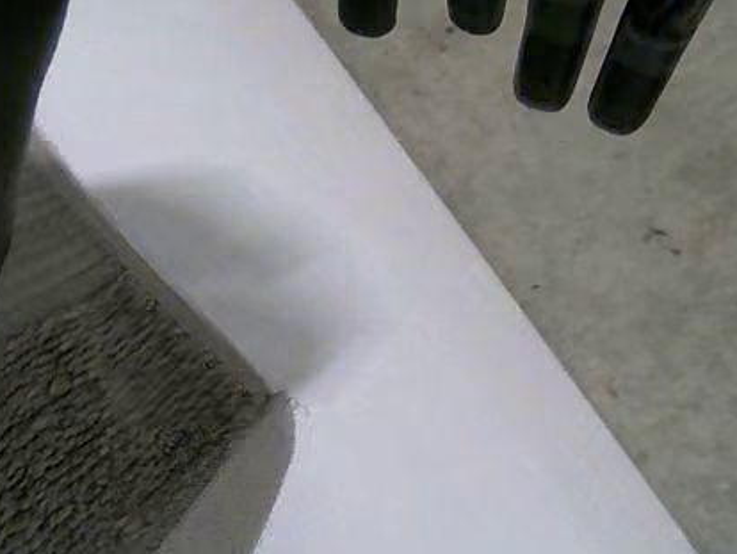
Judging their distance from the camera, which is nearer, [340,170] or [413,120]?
[340,170]

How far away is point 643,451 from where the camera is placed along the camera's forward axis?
52.5 cm

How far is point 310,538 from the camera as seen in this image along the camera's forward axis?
20.1 centimetres

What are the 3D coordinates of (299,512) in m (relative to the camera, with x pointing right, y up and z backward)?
(-0.020, -0.069, -0.204)

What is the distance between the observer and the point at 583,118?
0.487 metres

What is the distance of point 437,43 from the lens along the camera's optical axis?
50.7cm

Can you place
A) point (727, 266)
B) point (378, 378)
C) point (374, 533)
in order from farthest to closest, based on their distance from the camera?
point (727, 266), point (378, 378), point (374, 533)

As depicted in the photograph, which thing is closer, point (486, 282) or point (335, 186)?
point (335, 186)

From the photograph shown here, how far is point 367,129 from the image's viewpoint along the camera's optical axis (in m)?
0.489

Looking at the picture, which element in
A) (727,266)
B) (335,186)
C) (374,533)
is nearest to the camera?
(374,533)

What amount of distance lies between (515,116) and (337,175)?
6.71 inches

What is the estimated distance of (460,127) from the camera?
0.515 metres

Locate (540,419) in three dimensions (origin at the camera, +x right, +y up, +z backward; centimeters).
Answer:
(10.2, -8.5, -42.2)

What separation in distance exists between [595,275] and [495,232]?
0.077 m

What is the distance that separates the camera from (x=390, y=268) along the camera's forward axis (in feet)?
1.228

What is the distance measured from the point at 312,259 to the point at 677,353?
1.038 feet

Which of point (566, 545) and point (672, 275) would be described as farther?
point (672, 275)

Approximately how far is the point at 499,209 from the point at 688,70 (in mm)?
151

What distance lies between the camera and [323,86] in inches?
18.45

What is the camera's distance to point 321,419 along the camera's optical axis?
24.0 cm

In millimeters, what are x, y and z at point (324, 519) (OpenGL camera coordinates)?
(-13, -73, -212)

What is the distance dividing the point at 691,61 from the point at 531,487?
0.965 ft

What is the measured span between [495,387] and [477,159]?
0.192 meters
